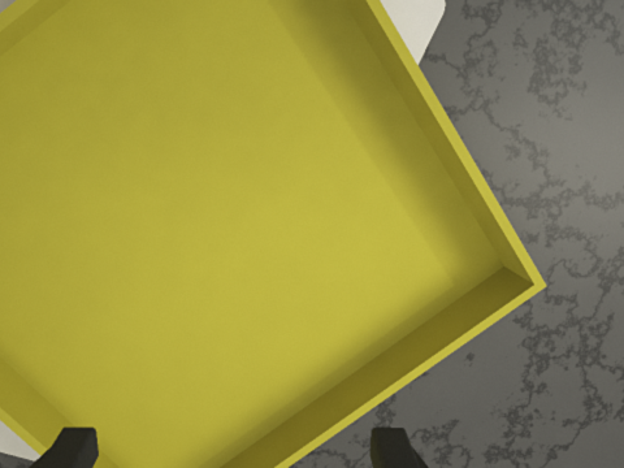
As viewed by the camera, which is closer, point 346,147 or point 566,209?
point 346,147

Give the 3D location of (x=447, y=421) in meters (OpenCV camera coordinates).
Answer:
(0.096, 0.133, 0.377)

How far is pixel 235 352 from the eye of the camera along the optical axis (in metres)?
0.33

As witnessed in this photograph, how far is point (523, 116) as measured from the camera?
1.060 ft

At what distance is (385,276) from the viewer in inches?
13.05

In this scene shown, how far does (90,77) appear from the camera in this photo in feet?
0.87

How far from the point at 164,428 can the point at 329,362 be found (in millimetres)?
115

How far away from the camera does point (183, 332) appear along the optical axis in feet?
1.03

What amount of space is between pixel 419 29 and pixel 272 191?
0.401ft

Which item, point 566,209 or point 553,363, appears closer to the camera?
point 566,209

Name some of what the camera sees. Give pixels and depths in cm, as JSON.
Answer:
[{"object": "tray", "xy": [181, 225], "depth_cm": 29.6}]

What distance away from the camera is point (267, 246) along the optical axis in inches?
12.22

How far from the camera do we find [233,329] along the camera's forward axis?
1.053 feet

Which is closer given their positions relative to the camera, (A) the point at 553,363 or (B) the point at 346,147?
(B) the point at 346,147

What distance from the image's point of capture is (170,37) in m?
0.27

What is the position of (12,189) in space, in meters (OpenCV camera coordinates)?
(-0.163, -0.024, 0.272)

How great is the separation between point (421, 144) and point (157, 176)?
6.08 inches

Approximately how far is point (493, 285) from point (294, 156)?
0.15 m
